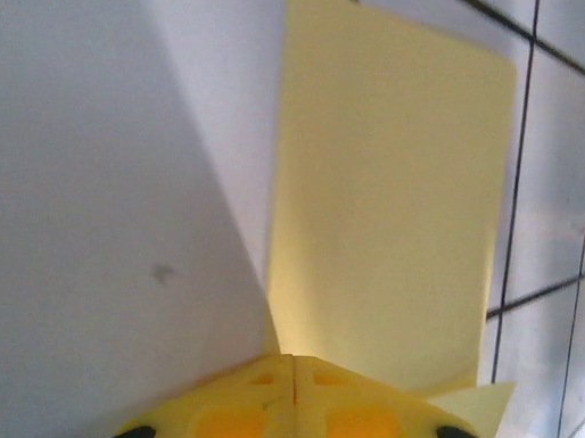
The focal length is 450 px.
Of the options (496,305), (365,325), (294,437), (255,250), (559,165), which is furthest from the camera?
(559,165)

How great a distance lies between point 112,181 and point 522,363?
19.5 centimetres

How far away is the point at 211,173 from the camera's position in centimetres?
7.7

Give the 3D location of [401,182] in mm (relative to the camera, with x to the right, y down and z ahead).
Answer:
(28, -9, 116)

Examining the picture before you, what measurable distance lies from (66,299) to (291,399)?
38mm

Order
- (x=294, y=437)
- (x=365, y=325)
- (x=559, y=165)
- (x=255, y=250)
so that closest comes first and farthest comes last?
(x=294, y=437) → (x=255, y=250) → (x=365, y=325) → (x=559, y=165)

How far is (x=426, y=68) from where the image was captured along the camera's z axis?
0.117m

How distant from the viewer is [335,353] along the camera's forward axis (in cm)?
10.6

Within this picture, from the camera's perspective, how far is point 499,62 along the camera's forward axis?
0.476 ft

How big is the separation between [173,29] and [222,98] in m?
0.013

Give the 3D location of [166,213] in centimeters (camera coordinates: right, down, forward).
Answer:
(-2.0, -0.1, 7.2)

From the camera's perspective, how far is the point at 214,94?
75 millimetres

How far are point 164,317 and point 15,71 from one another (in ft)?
0.138

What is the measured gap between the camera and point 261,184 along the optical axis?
0.084 m

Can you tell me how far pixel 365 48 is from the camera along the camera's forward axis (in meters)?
0.100

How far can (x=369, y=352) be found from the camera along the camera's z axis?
0.115 metres

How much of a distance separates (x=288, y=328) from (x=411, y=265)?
1.80 inches

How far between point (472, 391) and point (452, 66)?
0.114 m

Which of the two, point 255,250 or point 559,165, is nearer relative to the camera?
point 255,250

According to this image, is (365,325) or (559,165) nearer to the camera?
(365,325)

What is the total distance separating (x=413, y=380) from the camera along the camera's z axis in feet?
0.436

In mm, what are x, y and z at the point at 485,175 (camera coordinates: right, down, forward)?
(63, -14, 148)

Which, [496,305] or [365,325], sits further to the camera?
[496,305]
